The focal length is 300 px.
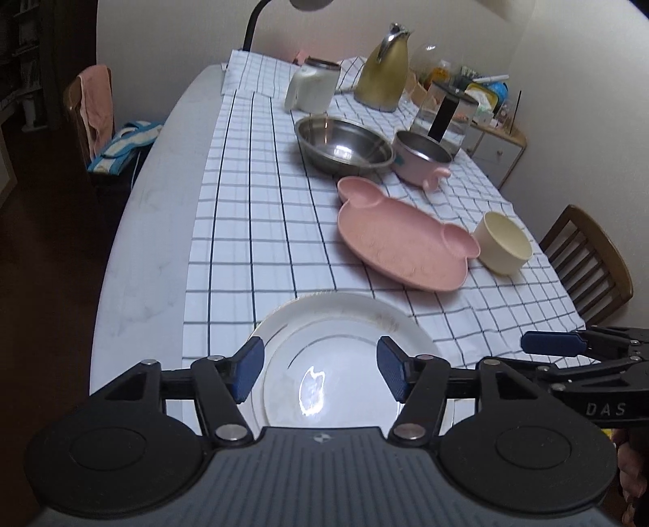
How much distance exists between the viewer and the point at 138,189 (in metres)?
0.387

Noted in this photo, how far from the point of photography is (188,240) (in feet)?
1.149

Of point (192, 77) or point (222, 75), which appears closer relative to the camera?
point (222, 75)

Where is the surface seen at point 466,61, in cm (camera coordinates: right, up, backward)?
(68.4, 97.7, -105.0)

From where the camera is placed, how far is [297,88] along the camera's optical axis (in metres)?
0.608

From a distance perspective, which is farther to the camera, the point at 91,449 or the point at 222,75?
the point at 222,75

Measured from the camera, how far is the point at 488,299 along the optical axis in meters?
0.412

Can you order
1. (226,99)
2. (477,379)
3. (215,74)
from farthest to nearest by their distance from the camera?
(215,74), (226,99), (477,379)

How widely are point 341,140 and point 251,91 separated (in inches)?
12.68

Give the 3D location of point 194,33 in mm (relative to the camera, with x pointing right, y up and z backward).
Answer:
(-469, 880, -797)

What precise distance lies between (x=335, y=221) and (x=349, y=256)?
0.066 metres

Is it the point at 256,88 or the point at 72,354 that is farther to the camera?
the point at 72,354

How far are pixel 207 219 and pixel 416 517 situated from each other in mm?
397

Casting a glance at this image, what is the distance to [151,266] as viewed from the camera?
31.3cm

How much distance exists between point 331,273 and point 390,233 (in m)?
0.131

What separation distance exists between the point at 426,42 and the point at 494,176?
70.1 centimetres

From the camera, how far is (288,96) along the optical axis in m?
0.629

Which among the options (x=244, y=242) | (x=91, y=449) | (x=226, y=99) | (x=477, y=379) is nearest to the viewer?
(x=91, y=449)

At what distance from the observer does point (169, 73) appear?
35.38 inches

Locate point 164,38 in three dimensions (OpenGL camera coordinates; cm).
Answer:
(-58.6, 86.9, -77.5)

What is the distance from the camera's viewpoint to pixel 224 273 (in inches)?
13.10

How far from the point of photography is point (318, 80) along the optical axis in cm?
60.7

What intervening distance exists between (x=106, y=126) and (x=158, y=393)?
1202 mm
